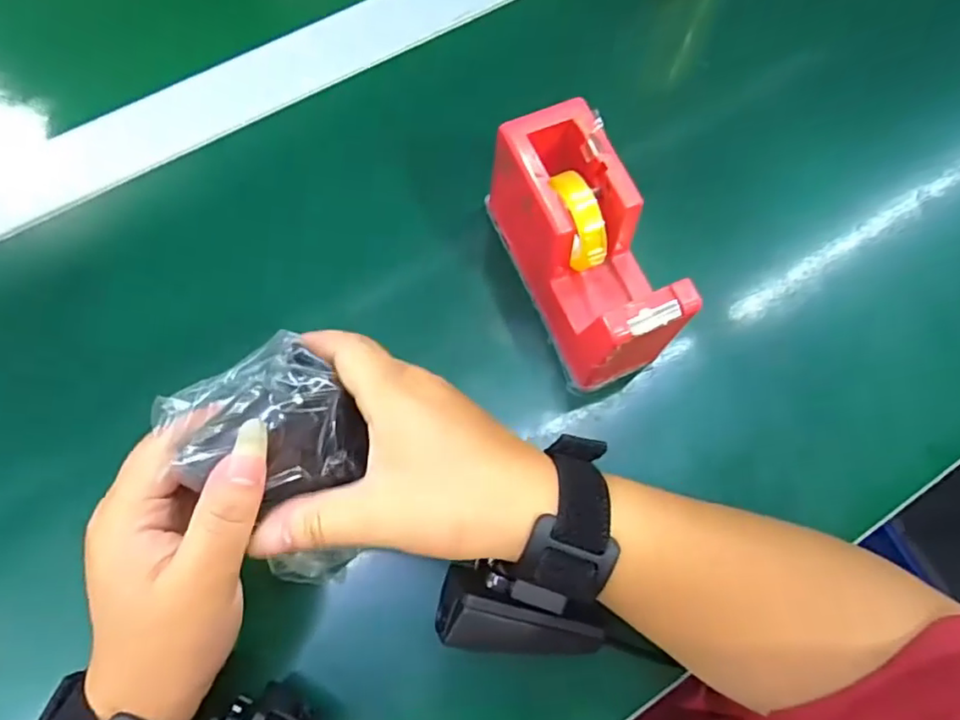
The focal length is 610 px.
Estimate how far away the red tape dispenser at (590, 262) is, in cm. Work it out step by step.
Opposite edges: (520, 116), (645, 367)
Real size ≈ 14.6 cm
Size in pixels = √((645 - 520)² + (367 - 116)²) = 280 px
Distance = focal length × real size / size in pixels = 610 × 14.6 / 280 = 31.8 cm
